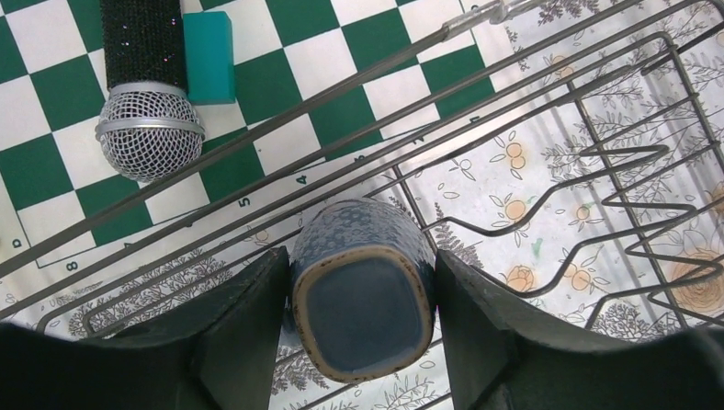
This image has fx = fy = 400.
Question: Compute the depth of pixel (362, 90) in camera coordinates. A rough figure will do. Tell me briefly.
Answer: Close to 0.24 m.

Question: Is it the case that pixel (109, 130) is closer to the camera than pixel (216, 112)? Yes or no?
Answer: Yes.

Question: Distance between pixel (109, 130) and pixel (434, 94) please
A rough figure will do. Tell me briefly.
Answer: Close to 0.17 m.

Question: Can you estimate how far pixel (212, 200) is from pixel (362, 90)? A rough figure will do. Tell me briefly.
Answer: It comes to 0.11 m.

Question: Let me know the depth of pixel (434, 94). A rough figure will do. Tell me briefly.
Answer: Roughly 0.23 m.

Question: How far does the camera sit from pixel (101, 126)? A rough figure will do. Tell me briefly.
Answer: I'd say 0.19 m.

